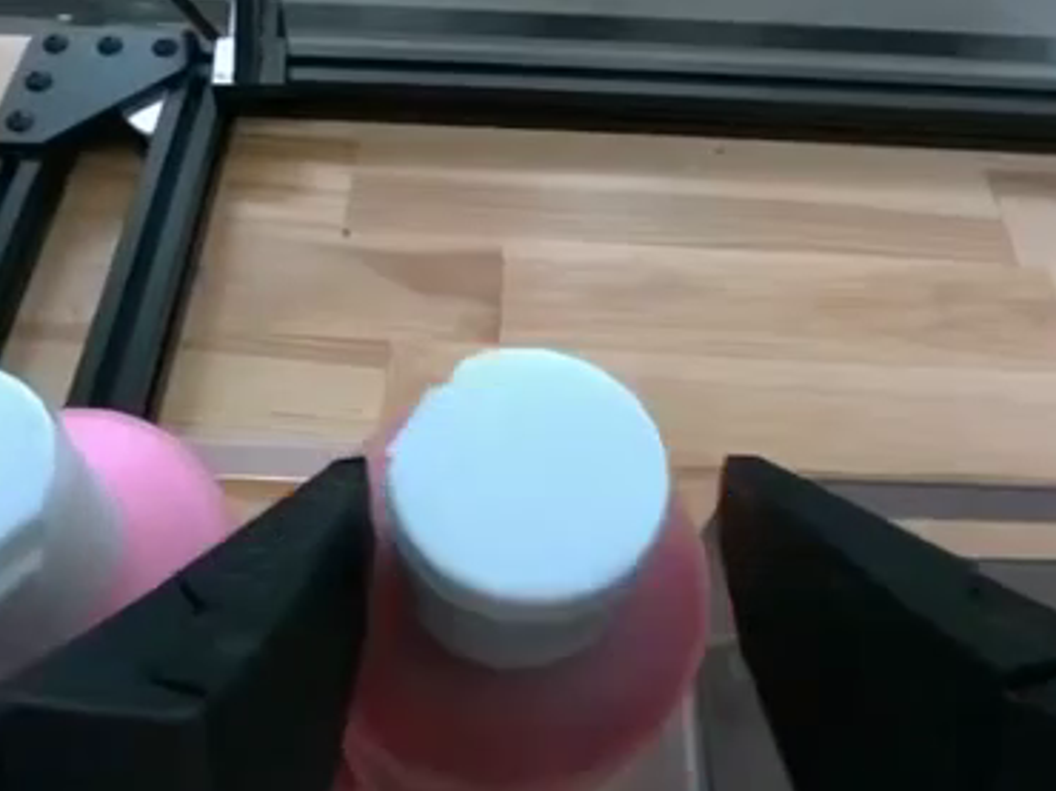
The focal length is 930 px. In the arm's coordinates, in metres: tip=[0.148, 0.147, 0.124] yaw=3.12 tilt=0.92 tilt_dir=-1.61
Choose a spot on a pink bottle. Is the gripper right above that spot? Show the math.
Pink bottle: pixel (540, 583)
Going straight down, the gripper lands at: (547, 495)
Gap right in the picture ≈ -0.004 m
Gap up in the picture ≈ -0.018 m
Picture right, in the arm's axes = (cos(yaw), sin(yaw)) = (cos(3.12), sin(3.12)) = (-1.000, 0.022)
Picture up, in the arm's axes = (-sin(yaw), cos(yaw)) = (-0.022, -1.000)
Move = gap right · picture right + gap up · picture up = -0.004 · (-1.000, 0.022) + (-0.018) · (-0.022, -1.000) = (0.004, 0.018) m
New position = tip + move = (0.148, 0.147) + (0.004, 0.018) = (0.152, 0.165) m
Distance to move = √(0.004² + 0.018²) = 0.018 m
Lined up (within 0.02 m)? 0.018 < 0.02, so yes
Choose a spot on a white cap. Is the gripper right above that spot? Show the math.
White cap: pixel (526, 486)
Going straight down, the gripper lands at: (547, 495)
Gap right in the picture ≈ -0.004 m
Gap up in the picture ≈ -0.009 m
Picture right, in the arm's axes = (cos(yaw), sin(yaw)) = (cos(3.12), sin(3.12)) = (-1.000, 0.022)
Picture up, in the arm's axes = (-sin(yaw), cos(yaw)) = (-0.022, -1.000)
Move = gap right · picture right + gap up · picture up = -0.004 · (-1.000, 0.022) + (-0.009) · (-0.022, -1.000) = (0.004, 0.009) m
New position = tip + move = (0.148, 0.147) + (0.004, 0.009) = (0.152, 0.156) m
Distance to move = √(0.004² + 0.009²) = 0.010 m
Lined up (within 0.02 m)? 0.010 < 0.02, so yes
